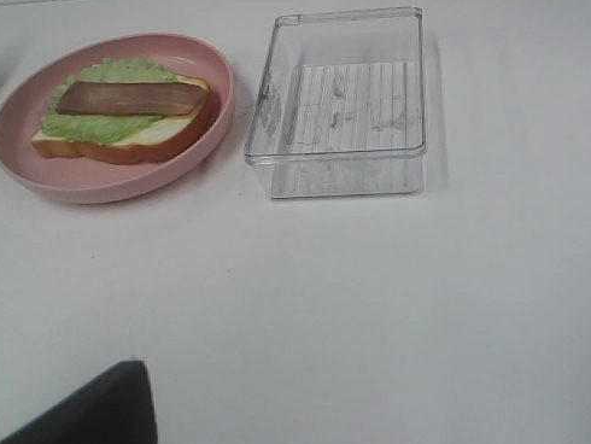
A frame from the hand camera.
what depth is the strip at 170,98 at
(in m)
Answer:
0.510 metres
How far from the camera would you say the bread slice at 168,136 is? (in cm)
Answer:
48.7 centimetres
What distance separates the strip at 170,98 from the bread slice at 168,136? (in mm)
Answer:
43 millimetres
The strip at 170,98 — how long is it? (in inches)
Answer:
4.8 inches
